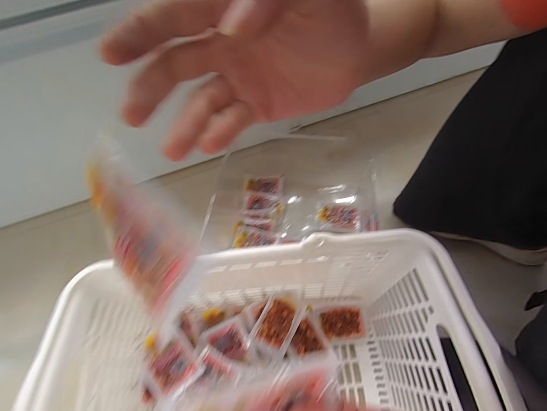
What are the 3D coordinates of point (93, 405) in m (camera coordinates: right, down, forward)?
(-0.213, 0.236, 0.304)

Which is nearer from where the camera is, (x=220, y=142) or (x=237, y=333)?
(x=220, y=142)

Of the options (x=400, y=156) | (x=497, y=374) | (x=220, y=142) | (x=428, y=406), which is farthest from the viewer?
(x=400, y=156)

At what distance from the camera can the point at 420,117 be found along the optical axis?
64.7 cm

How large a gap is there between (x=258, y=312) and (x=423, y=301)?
0.240 m

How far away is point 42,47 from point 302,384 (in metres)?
0.563

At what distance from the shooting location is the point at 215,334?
399 mm

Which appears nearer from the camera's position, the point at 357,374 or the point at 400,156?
the point at 357,374

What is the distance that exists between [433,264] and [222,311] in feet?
1.060

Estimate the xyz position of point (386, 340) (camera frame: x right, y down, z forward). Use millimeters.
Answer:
(175, 208, 396)

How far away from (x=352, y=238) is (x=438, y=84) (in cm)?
65.5

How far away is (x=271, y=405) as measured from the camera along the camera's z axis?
12.7 centimetres

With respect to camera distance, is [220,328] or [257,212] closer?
[220,328]

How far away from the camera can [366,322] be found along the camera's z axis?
453 mm

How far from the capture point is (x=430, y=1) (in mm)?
237

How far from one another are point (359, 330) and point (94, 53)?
2.091ft

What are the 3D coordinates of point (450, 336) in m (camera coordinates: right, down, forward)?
(0.186, 0.138, 0.270)

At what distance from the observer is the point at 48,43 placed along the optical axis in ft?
1.293

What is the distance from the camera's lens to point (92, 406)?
304 mm

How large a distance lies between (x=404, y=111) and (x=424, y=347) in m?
0.571

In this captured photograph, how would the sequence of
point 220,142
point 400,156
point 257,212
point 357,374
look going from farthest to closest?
point 400,156
point 257,212
point 357,374
point 220,142

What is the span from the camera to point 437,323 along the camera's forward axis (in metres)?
0.286

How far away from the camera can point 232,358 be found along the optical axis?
1.280ft
